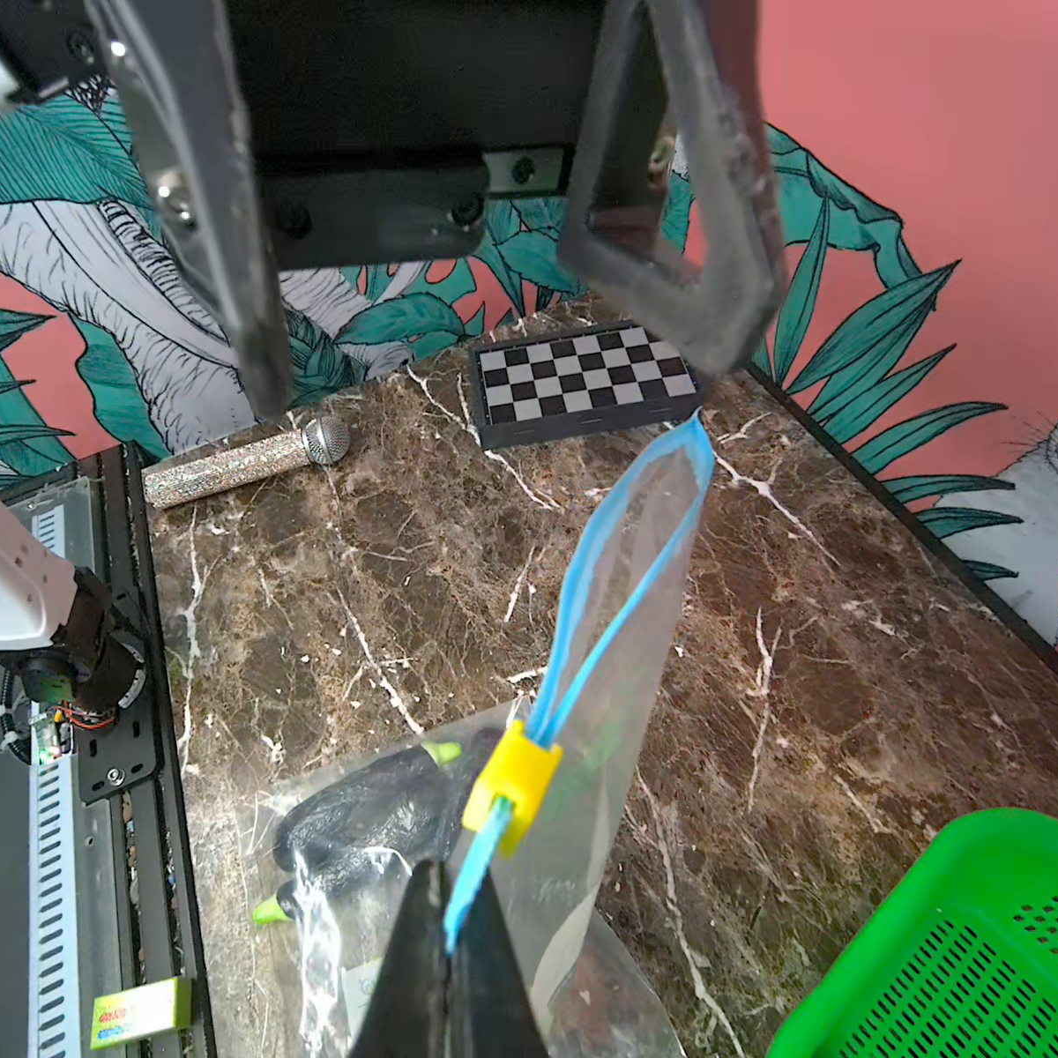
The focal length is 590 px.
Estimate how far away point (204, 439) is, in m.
0.797
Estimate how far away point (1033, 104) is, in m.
0.401
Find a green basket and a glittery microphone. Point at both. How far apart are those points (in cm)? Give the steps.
Green basket: pixel (1028, 949), depth ~ 38.4 cm
Glittery microphone: pixel (182, 482), depth ~ 67.1 cm
Offset in the image plane ~ 74.4 cm
Depth offset = 67.1 - 38.4 = 28.7 cm
Total distance = sqrt(offset in the image plane**2 + depth offset**2) = sqrt(74.4**2 + 28.7**2) = 79.7 cm
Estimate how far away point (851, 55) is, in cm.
49.5
